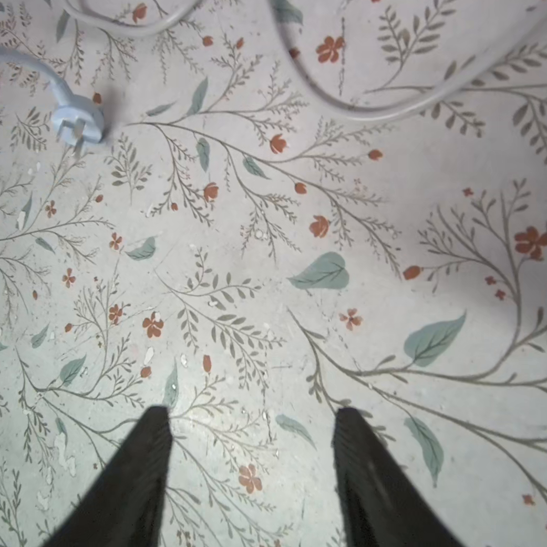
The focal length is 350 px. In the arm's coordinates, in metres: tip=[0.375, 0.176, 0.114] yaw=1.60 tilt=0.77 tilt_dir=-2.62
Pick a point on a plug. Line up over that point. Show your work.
Plug: at (78, 120)
Spot straight below the gripper: (334, 368)
Error right in the picture ≈ -0.193 m
Error up in the picture ≈ 0.164 m
Picture right, in the arm's axes = (cos(yaw), sin(yaw)) = (cos(1.60), sin(1.60)) = (-0.029, 1.000)
Picture up, in the arm's axes = (-sin(yaw), cos(yaw)) = (-1.000, -0.029)
Move = error right × picture right + error up × picture up = -0.193 × (-0.029, 1.000) + 0.164 × (-1.000, -0.029) = (-0.158, -0.198) m
New position = tip + move = (0.375, 0.176) + (-0.158, -0.198) = (0.217, -0.022) m
Length of the move = √((-0.158)² + (-0.198)²) = 0.253 m
Lined up before moving (within 0.02 m)? 0.253 ≥ 0.02, so no
